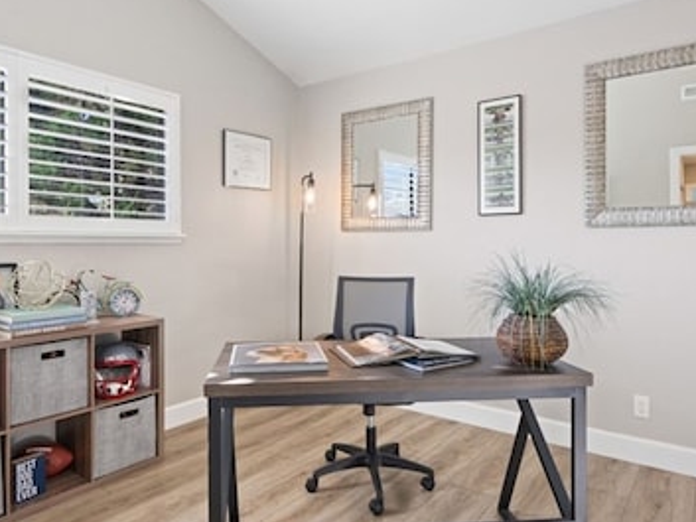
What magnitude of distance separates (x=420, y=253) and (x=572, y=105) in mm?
1284

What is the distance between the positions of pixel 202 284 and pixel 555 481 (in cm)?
235

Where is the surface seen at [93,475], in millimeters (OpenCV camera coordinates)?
(-1217, 1021, 2322)

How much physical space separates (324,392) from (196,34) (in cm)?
271

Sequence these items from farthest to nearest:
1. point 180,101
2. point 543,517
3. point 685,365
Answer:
point 180,101
point 685,365
point 543,517

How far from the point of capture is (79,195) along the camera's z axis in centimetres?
263

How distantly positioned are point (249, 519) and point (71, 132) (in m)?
2.13

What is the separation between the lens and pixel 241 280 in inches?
142

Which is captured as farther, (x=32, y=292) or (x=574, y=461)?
(x=32, y=292)

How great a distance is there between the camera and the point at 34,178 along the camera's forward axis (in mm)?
2426

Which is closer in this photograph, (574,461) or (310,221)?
(574,461)

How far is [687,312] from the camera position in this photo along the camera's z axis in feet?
8.55

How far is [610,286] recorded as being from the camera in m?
2.79

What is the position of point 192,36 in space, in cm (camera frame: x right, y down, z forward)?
(-103, -148, 317)

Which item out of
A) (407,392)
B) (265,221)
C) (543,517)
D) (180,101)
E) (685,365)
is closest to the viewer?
(407,392)

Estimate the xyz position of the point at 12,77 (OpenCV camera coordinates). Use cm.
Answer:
(-164, -90, 231)

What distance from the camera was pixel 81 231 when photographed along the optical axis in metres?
2.61

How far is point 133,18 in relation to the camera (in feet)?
9.26

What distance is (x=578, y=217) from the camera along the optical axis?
287 centimetres

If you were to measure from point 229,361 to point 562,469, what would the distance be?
193 cm

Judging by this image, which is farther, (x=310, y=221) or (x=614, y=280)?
(x=310, y=221)

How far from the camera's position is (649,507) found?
2.29 metres

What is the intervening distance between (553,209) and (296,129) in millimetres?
2087
